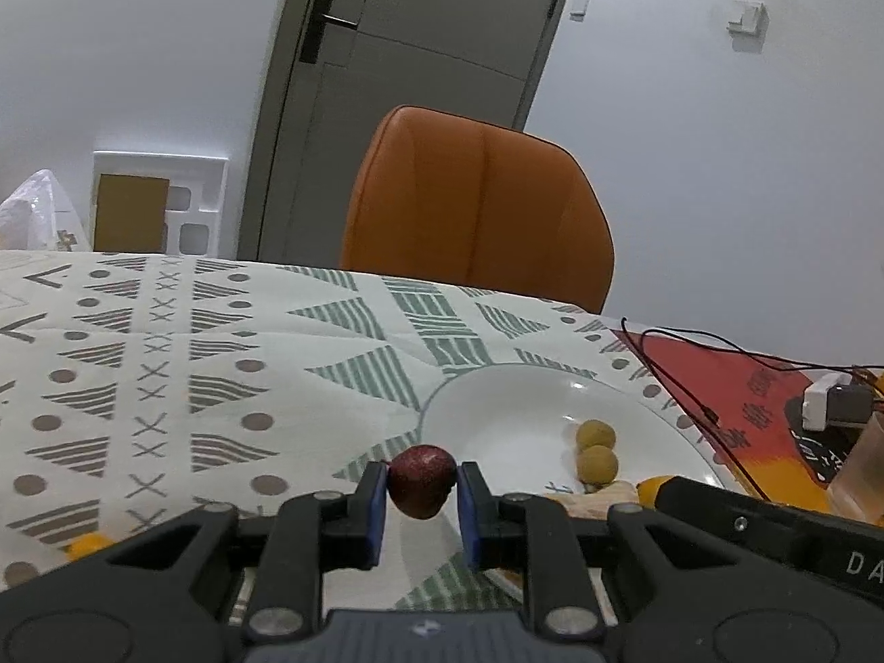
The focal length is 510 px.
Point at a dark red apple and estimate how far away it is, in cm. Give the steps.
Position in the image: (424, 472)
Edge pixels: (402, 512), (436, 446)
Size in pixels = √((436 − 402)² + (512 − 446)²) = 74 px
Real size ≈ 2.1 cm
Distance from the camera = focal length × real size ÷ size in pixels = 510 × 2.1 ÷ 74 = 14.5 cm
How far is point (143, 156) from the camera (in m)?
1.31
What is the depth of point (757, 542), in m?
0.12
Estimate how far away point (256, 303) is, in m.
0.39
